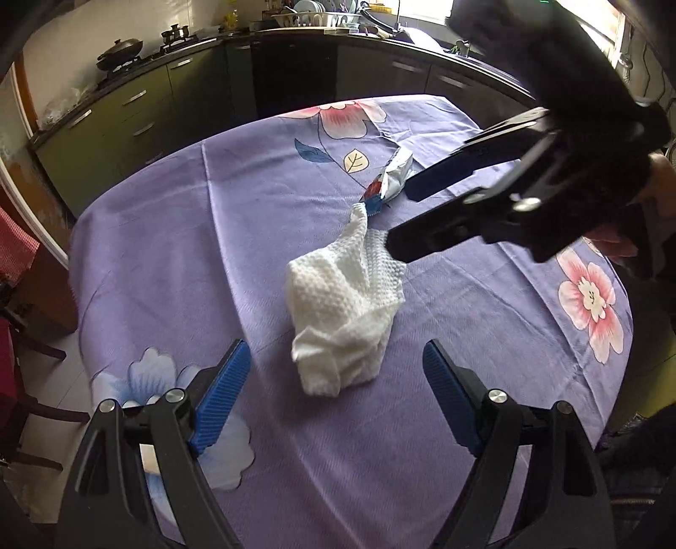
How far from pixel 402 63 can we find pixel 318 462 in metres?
1.048

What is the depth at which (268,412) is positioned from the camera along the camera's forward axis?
14.3 centimetres

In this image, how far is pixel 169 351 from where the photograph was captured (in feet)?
0.512

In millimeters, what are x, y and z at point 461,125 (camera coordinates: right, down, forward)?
(224, -269, 366)

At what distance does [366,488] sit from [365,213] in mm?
193

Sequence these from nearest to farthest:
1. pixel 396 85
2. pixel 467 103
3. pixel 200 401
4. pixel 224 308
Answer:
pixel 200 401, pixel 224 308, pixel 467 103, pixel 396 85

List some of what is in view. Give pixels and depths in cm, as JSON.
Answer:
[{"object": "purple flowered tablecloth", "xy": [211, 237], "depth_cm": 21.0}, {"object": "squeezed toothpaste tube", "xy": [390, 179], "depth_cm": 22.2}, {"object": "crumpled white paper towel", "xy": [344, 315], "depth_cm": 14.7}]

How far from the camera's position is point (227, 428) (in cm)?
13.4

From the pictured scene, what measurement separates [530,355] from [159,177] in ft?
1.355

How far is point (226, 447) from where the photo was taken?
12.7 centimetres

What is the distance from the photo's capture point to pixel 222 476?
11.6 cm

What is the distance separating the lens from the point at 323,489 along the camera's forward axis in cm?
11.8

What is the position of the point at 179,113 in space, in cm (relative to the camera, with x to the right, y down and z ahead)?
(-94.0, -98.3, 113.0)

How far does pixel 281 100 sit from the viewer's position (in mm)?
1148

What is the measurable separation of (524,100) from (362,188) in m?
0.747

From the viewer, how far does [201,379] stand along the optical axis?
8.1 centimetres

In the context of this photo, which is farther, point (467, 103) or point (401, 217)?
point (467, 103)

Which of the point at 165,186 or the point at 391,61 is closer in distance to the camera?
the point at 165,186
